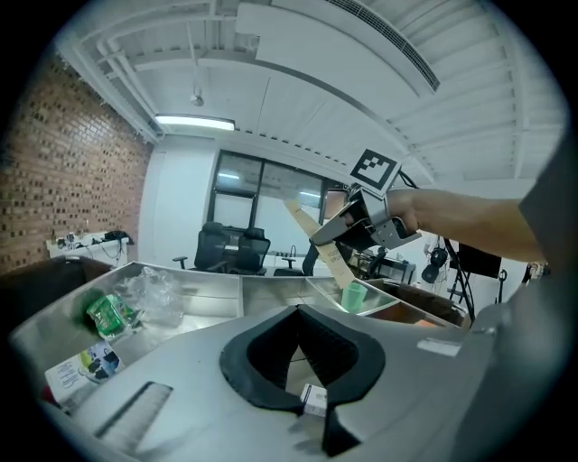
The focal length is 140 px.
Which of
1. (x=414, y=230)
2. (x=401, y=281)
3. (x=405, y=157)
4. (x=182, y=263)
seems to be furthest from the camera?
(x=401, y=281)

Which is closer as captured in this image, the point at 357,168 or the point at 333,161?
the point at 357,168

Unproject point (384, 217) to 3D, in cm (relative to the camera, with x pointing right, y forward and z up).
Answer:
(13.4, 17.2, 1.9)

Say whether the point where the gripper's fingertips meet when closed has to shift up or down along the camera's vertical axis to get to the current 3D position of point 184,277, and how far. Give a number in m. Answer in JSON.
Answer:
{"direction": "down", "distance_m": 0.069}

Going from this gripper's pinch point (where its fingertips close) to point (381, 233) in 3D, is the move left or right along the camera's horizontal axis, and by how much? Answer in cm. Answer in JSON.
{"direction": "right", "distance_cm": 13.3}

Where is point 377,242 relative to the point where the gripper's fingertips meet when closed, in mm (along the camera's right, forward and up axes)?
(132, 89, 35)

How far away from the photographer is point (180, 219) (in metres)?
2.032

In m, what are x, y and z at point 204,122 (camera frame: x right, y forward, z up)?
(-1.104, 1.293, 1.402)

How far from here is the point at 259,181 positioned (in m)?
2.724

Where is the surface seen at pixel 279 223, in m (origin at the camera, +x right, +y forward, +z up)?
(-0.242, 2.949, 0.172)

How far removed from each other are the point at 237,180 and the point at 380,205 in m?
2.908

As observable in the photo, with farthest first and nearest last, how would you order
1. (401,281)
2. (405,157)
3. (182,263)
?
(401,281), (405,157), (182,263)

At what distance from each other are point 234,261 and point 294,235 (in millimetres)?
1517

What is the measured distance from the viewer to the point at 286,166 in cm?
287.3

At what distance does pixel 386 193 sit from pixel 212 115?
107.84 inches

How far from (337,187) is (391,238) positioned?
11.563 feet

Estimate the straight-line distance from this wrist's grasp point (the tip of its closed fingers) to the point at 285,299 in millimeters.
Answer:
332

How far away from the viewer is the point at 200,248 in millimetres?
1730

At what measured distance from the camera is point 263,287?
375 millimetres

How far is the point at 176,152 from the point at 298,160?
2.392 meters

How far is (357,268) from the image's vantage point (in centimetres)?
305.5

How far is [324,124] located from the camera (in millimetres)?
1711

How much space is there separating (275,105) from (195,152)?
5.401ft

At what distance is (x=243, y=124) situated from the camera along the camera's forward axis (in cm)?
193.5

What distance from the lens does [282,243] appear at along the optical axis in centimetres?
300.3

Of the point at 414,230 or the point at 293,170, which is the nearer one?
the point at 414,230

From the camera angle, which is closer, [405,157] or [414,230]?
[414,230]
